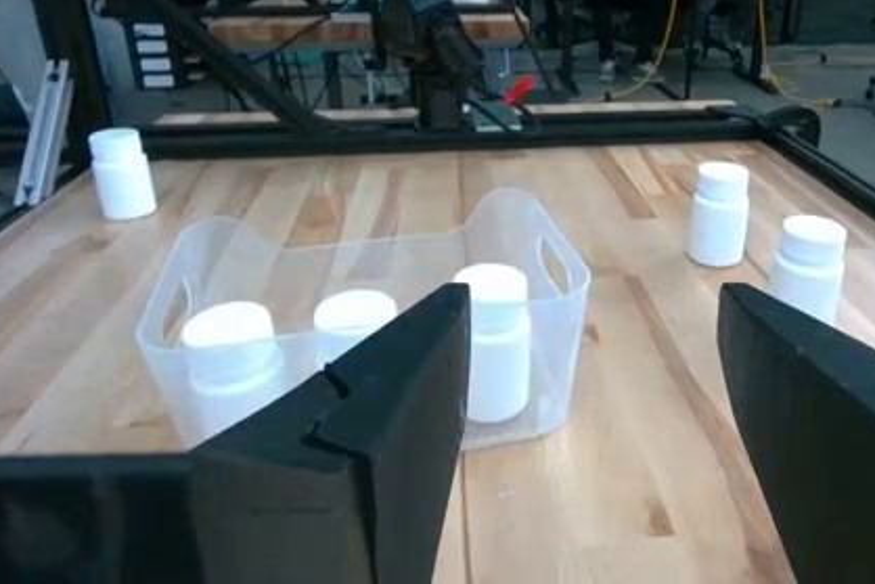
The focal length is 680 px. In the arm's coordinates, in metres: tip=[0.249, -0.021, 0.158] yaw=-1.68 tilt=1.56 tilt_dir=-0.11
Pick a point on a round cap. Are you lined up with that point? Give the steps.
Round cap: at (811, 235)
Going straight down, the gripper lands: below the picture
Offset right in the picture ≈ 0.142 m
Offset up in the picture ≈ 0.267 m
Picture right, in the arm's axes = (cos(yaw), sin(yaw)) = (cos(-1.68), sin(-1.68)) = (-0.109, -0.994)
Picture up, in the arm's axes = (-sin(yaw), cos(yaw)) = (0.994, -0.109)
Move = offset right × picture right + offset up × picture up = 0.142 × (-0.109, -0.994) + 0.267 × (0.994, -0.109) = (0.250, -0.170) m
Goal = tip + move = (0.249, -0.021) + (0.250, -0.170) = (0.499, -0.191) m
Length of the move = √(0.250² + (-0.170)²) = 0.302 m
Lined up (within 0.02 m)? 0.302 ≥ 0.02, so no
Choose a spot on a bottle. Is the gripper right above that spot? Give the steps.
Bottle: at (719, 229)
Going straight down, the gripper lands: below the picture
Offset right in the picture ≈ 0.113 m
Offset up in the picture ≈ 0.363 m
Picture right, in the arm's axes = (cos(yaw), sin(yaw)) = (cos(-1.68), sin(-1.68)) = (-0.109, -0.994)
Picture up, in the arm's axes = (-sin(yaw), cos(yaw)) = (0.994, -0.109)
Move = offset right × picture right + offset up × picture up = 0.113 × (-0.109, -0.994) + 0.363 × (0.994, -0.109) = (0.349, -0.152) m
Goal = tip + move = (0.249, -0.021) + (0.349, -0.152) = (0.598, -0.173) m
Length of the move = √(0.349² + (-0.152)²) = 0.381 m
Lined up (within 0.02 m)? 0.381 ≥ 0.02, so no
